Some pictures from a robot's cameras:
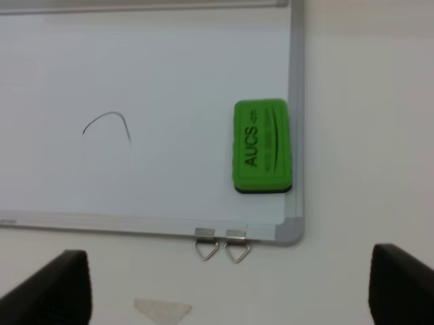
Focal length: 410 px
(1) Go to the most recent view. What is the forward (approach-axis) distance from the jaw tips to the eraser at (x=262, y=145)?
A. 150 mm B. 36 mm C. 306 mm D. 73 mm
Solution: C
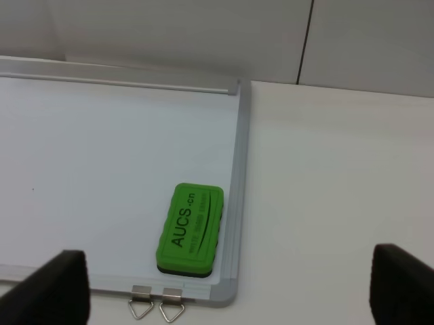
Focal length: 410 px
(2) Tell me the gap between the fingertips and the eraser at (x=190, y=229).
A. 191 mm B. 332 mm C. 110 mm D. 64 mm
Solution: B
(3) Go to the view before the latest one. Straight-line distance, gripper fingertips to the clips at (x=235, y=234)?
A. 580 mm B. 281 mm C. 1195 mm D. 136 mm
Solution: B
